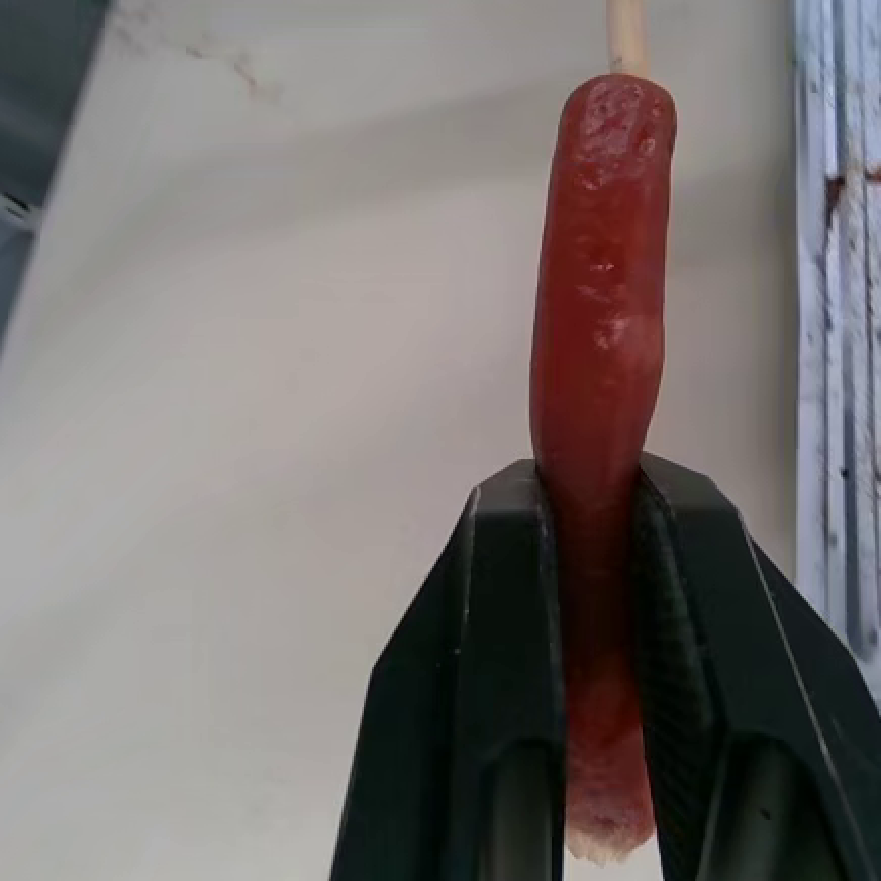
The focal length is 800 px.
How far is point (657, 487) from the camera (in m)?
0.082
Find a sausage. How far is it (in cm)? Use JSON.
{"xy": [601, 300], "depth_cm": 8.6}
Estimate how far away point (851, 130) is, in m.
0.205
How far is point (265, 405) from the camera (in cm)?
18.1
